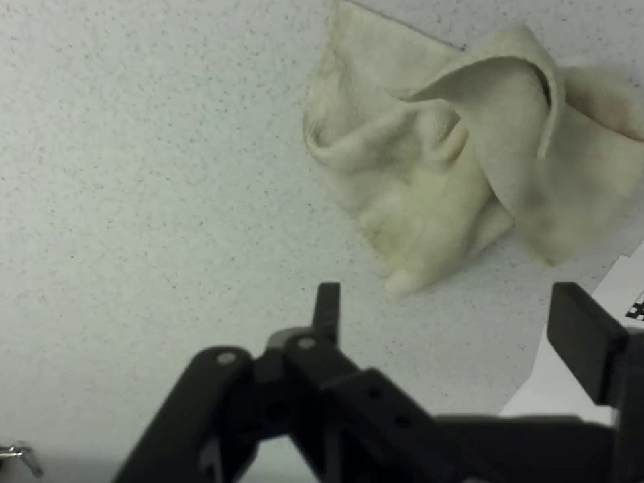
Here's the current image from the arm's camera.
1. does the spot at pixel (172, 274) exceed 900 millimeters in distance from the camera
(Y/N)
N
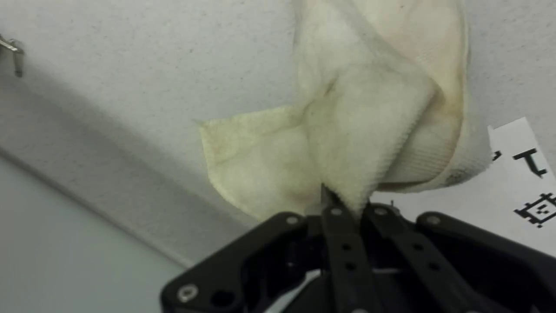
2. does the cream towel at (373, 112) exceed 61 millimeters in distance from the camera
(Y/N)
Y
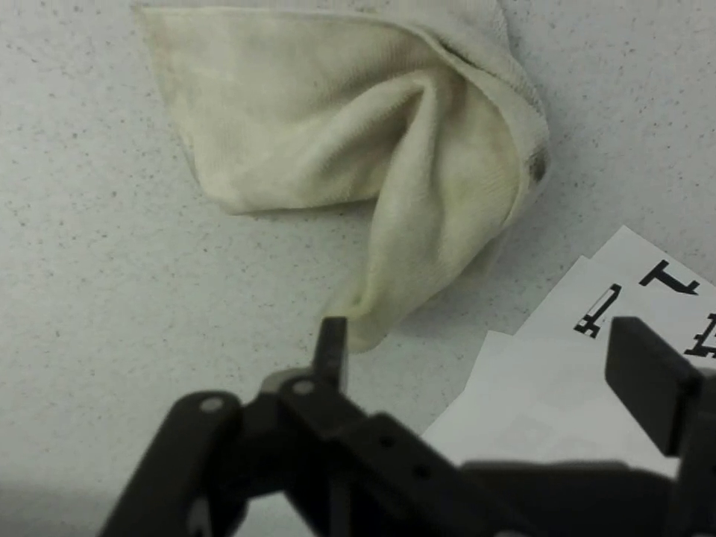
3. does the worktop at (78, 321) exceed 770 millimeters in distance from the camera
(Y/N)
N
